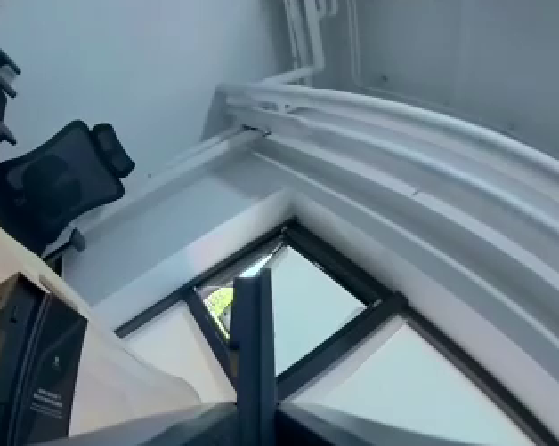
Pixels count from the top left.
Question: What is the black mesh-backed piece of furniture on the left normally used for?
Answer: It is an office chair, normally used for sitting at a desk.

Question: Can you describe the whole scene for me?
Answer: The view is tilted and shows the corner of a pale room with white pipes running along the wall and ceiling. There is a dark-framed window with mostly white panes, and a black mesh office chair on the left. A black box with small light printing sits at the lower left, and dark gripper parts show at the bottom.

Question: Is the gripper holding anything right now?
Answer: No, nothing can be seen held in the gripper.

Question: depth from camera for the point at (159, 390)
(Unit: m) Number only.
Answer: 0.55

